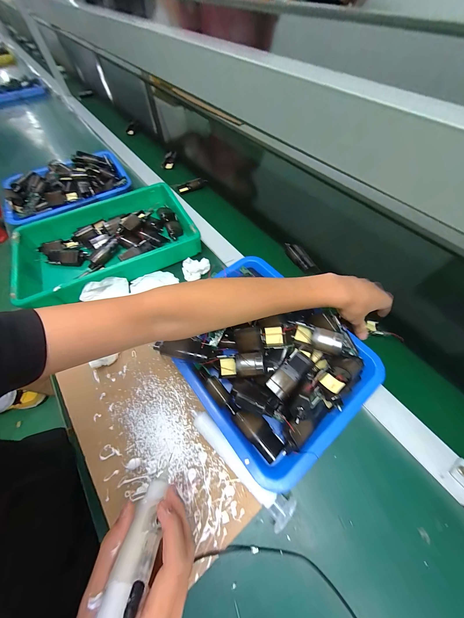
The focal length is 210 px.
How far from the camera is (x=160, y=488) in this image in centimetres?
21.6

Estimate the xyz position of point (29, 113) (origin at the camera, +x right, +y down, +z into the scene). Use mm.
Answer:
(-1177, -1140, 1227)

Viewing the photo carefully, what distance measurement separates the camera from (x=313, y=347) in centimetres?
34.0

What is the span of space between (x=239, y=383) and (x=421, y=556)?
297mm

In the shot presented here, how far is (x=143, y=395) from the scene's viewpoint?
0.354 metres

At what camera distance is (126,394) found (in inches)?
13.95

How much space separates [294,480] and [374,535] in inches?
4.99

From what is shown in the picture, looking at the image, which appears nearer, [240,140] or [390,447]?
[390,447]

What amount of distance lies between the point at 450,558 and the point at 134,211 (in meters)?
0.826

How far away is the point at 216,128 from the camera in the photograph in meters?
1.112

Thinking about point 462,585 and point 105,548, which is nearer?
point 105,548

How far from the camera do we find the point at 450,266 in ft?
2.196

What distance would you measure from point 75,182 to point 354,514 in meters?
0.955

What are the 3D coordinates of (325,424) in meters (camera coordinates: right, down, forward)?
(0.134, 0.164, 0.302)

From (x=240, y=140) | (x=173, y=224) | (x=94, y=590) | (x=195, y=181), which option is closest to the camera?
(x=94, y=590)

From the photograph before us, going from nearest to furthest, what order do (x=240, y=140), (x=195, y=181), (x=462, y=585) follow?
1. (x=462, y=585)
2. (x=195, y=181)
3. (x=240, y=140)

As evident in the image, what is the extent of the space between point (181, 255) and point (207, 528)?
0.462 m

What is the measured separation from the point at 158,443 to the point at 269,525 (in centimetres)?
18.2

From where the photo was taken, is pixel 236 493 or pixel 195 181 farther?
pixel 195 181

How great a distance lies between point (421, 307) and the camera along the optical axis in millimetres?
735

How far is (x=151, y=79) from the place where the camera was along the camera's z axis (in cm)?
123.4

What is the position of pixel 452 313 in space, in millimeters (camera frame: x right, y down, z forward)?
(701, 15, 672)

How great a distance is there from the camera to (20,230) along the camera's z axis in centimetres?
50.5
